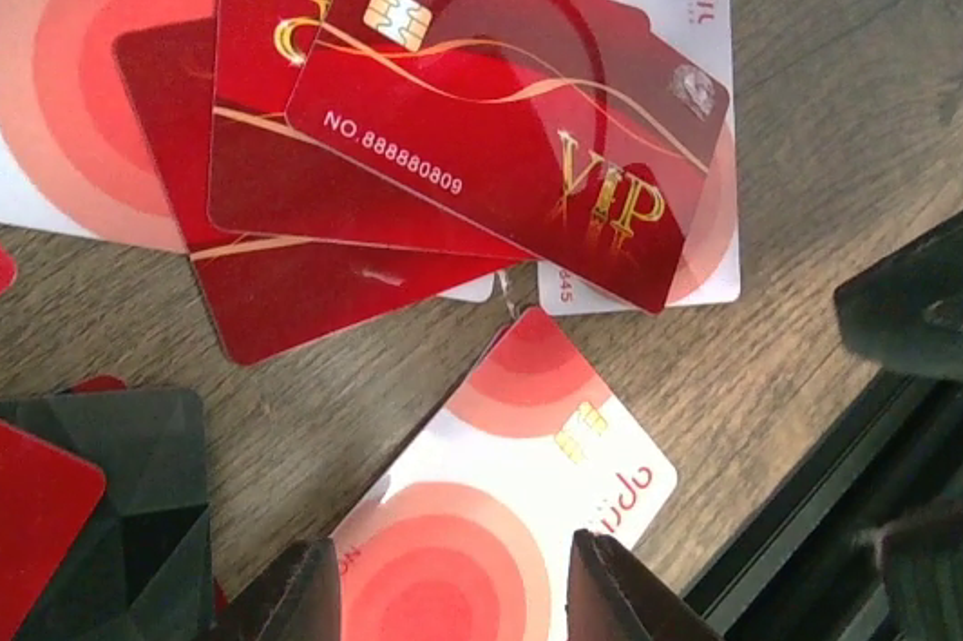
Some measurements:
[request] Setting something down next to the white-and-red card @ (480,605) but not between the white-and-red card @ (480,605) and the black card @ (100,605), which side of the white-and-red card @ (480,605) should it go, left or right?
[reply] Right
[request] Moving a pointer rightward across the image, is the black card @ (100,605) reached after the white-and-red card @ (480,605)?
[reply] No
